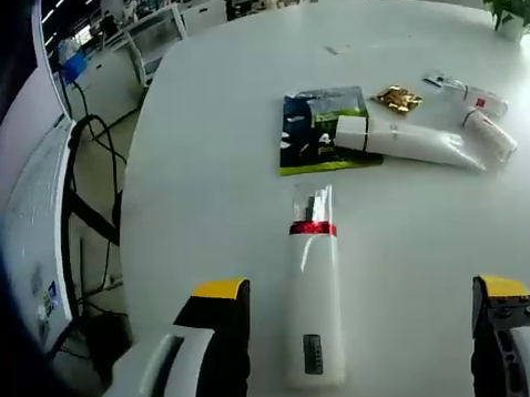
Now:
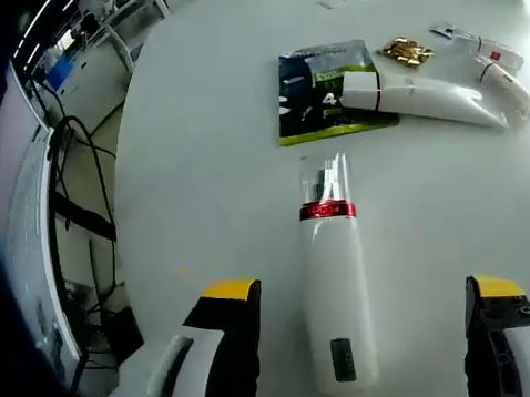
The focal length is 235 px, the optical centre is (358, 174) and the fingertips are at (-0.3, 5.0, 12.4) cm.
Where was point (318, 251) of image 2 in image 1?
[303, 262]
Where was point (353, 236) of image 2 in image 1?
[332, 252]
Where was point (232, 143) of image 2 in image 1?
[236, 168]
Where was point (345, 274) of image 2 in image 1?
[322, 282]
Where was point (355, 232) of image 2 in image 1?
[334, 249]
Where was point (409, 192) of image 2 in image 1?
[385, 222]
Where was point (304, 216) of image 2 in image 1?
[293, 231]
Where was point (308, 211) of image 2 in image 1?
[297, 228]
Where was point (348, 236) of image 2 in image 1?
[329, 252]
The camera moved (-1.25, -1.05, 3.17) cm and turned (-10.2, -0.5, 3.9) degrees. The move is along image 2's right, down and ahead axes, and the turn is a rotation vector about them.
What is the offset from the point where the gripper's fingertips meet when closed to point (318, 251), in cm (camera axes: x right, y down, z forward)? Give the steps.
Match in image 1: (303, 262)
Lens distortion: too large to triangulate
Estimated depth ≈ 13.8 cm
Right of the camera ≈ -2.5 cm
Down from the camera ≈ 4.8 cm
Offset = (right, down, depth) - fingertips = (-2.5, 4.8, 13.8) - (-0.3, 5.0, 12.4) = (-2.2, -0.2, 1.4) cm
Is that point where the fingertips would close? maybe
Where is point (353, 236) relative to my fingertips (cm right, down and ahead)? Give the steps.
Match in image 1: (332, 252)
Lens distortion: too large to triangulate
Estimated depth ≈ 14.5 cm
Right of the camera ≈ -0.3 cm
Down from the camera ≈ 4.0 cm
Offset = (right, down, depth) - fingertips = (-0.3, 4.0, 14.5) - (-0.3, 5.0, 12.4) = (0.0, -1.0, 2.1) cm
Is that point where the fingertips would close? no
